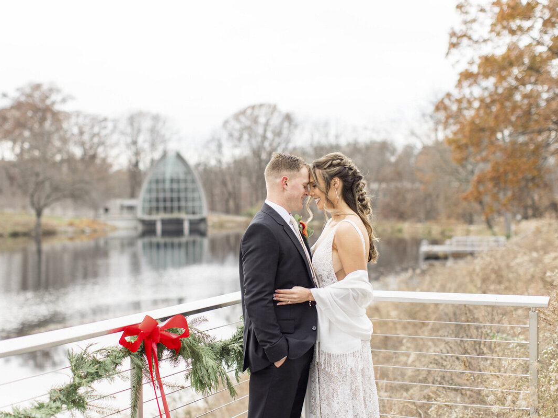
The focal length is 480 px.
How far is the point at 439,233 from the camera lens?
3088 cm

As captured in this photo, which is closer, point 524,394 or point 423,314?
point 524,394

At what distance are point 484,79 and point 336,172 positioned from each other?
9.09 m

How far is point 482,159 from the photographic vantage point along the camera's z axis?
36.3ft

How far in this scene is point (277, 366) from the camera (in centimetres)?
229

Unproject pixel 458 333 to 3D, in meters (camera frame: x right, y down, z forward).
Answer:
(2.15, 1.49, 5.80)

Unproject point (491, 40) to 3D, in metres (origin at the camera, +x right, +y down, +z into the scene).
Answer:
(4.28, -3.40, 9.77)

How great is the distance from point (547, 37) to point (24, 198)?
40.4 metres

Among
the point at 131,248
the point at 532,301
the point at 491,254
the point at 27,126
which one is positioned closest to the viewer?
the point at 532,301

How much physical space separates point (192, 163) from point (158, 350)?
49190 mm

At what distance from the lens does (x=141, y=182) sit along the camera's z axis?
49.7 metres

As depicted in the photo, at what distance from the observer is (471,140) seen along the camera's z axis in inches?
412

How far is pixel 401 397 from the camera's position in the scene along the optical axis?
4848 mm

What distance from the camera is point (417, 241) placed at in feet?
97.4

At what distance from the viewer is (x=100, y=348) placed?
7.30 feet

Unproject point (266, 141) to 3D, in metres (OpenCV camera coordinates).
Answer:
(-1.15, -6.17, 44.43)

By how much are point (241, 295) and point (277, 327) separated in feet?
1.21

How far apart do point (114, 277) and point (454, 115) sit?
1373cm

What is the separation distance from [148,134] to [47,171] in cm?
1161

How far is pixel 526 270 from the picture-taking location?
323 inches

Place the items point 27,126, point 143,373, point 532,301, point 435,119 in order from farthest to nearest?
point 27,126 → point 435,119 → point 532,301 → point 143,373

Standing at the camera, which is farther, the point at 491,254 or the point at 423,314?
the point at 491,254

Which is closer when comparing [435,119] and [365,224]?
[365,224]
